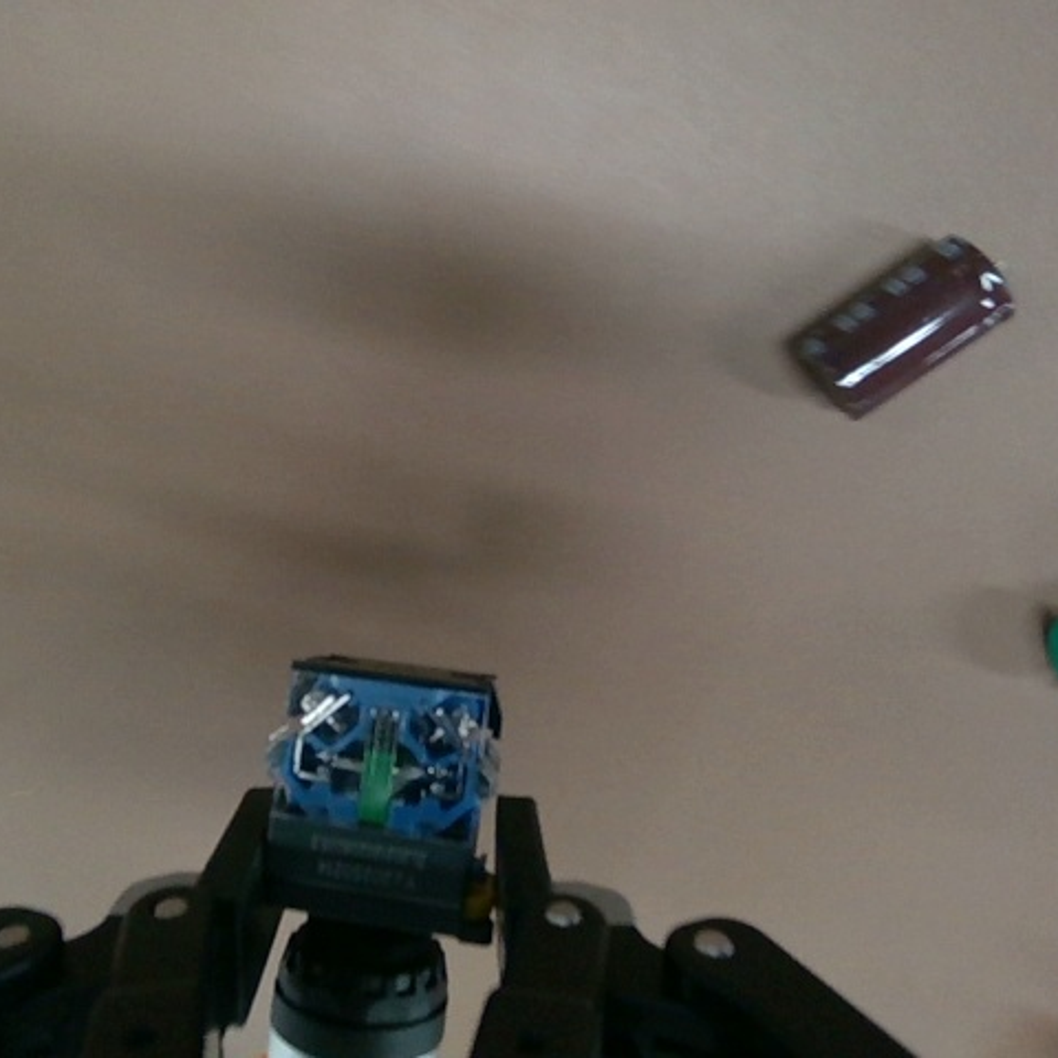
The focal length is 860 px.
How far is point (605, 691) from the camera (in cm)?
32.5
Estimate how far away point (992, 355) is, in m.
0.267
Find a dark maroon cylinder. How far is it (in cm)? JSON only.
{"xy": [942, 296], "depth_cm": 23.8}
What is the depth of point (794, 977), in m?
0.102
